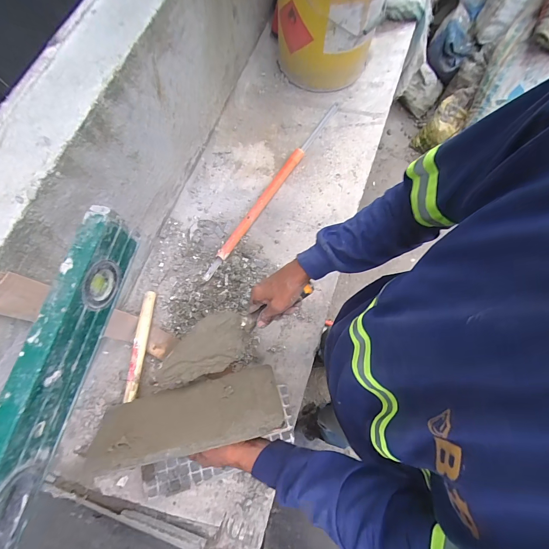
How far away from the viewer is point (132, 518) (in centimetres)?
58.0

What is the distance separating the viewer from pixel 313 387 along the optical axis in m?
1.324

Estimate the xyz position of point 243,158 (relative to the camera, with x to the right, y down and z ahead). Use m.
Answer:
(-0.088, -0.326, 0.851)

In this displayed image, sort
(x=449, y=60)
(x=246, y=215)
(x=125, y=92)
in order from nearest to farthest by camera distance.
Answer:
(x=125, y=92)
(x=246, y=215)
(x=449, y=60)

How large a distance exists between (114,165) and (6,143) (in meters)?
0.142

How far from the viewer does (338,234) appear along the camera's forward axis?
472 millimetres

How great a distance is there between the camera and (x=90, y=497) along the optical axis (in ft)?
1.957

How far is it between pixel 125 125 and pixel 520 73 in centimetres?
185.3

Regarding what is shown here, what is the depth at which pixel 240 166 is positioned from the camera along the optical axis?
83.1 cm

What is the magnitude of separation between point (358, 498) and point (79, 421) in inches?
23.03

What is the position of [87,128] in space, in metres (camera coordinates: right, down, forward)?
(-0.287, -0.224, 0.465)

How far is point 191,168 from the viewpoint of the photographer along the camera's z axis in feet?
2.638

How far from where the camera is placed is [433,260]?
0.291 meters

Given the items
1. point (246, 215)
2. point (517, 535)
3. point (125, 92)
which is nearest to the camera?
point (517, 535)

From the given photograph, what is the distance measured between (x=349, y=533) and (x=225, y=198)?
721mm

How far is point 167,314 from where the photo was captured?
2.367ft

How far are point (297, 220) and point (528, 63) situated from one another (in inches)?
61.80

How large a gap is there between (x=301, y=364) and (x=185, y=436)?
301 millimetres

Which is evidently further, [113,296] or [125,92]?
[125,92]

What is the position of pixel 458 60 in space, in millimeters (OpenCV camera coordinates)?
(1089, -1273, 1795)

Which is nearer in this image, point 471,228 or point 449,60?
point 471,228

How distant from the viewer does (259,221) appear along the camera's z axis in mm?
801

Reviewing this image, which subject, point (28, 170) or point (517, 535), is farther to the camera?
point (28, 170)
